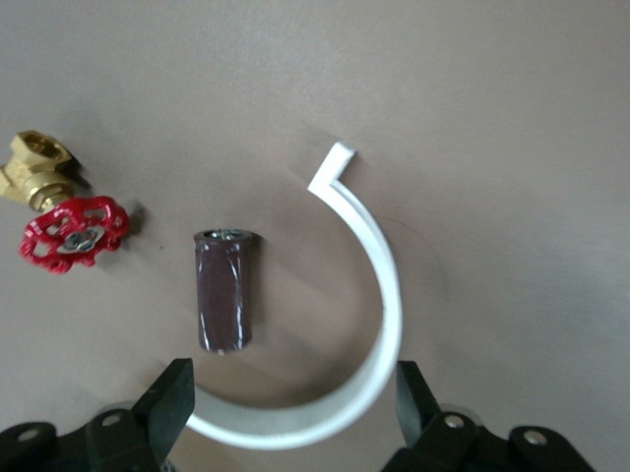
<question>Would a ruler show the electrolytic capacitor as wider than 50 mm?</question>
<answer>no</answer>
<question>Say the depth of the electrolytic capacitor. (Unit: millimetres) Use a full sentence.</question>
<answer>In camera coordinates, the electrolytic capacitor has a depth of 196 mm.</answer>
<question>Next: overall length of the electrolytic capacitor. (Unit: millimetres) Use a full sentence.</question>
<answer>Judging from the image, the electrolytic capacitor is about 65 mm long.</answer>
<question>Camera-to-red handle range? (Unit: millimetres) Use a full sentence.</question>
<answer>The red handle has a depth from the camera of 179 mm.</answer>
